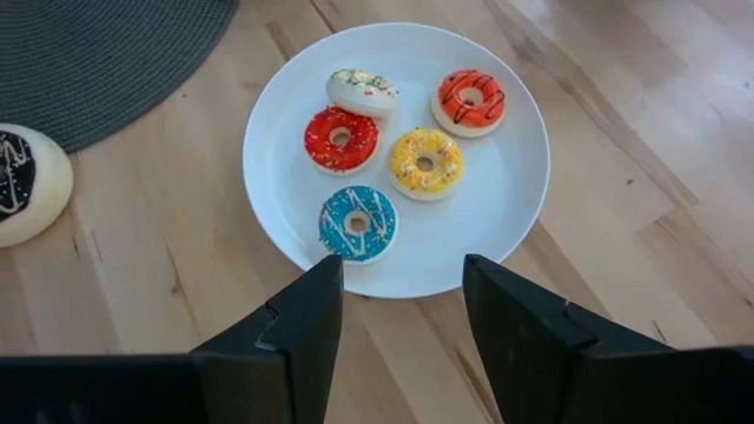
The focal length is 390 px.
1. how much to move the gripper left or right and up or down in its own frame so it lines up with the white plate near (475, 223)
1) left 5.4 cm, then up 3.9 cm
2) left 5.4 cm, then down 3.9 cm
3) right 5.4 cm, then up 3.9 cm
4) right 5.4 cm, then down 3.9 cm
4
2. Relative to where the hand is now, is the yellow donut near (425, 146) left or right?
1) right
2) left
1
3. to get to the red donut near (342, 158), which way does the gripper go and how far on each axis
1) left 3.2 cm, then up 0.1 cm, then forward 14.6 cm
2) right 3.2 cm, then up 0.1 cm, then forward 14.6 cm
1
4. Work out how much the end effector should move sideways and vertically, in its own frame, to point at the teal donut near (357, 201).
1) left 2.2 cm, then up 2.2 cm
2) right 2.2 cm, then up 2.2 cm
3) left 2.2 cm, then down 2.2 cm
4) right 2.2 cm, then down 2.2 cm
3
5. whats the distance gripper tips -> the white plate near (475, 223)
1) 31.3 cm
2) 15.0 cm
2
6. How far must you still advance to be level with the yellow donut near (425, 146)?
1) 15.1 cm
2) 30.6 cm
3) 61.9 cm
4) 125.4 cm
1
